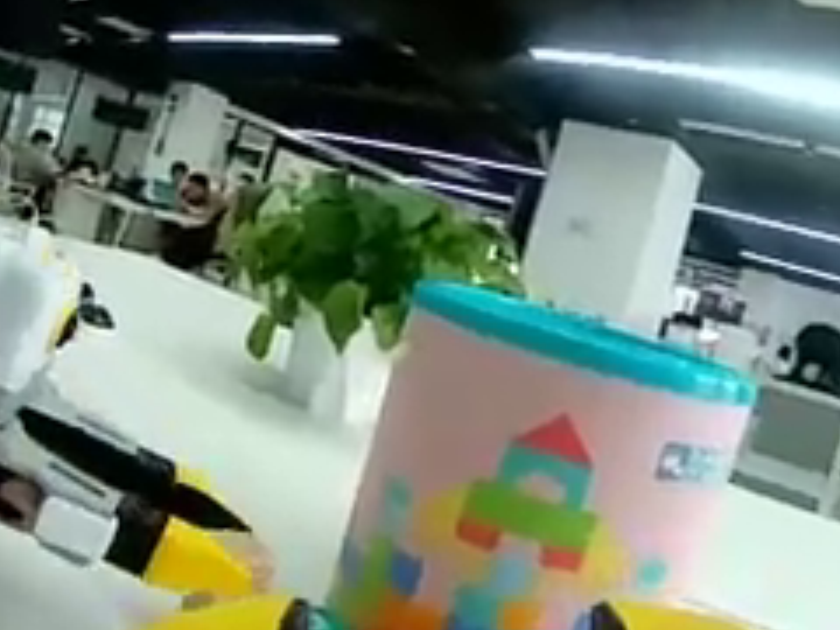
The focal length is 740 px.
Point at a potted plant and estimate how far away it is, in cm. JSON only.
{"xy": [337, 250], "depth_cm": 79.4}
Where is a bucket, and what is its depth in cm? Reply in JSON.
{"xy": [554, 449], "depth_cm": 31.2}
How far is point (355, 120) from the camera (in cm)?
571.0
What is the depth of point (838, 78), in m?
3.579
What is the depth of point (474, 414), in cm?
32.8
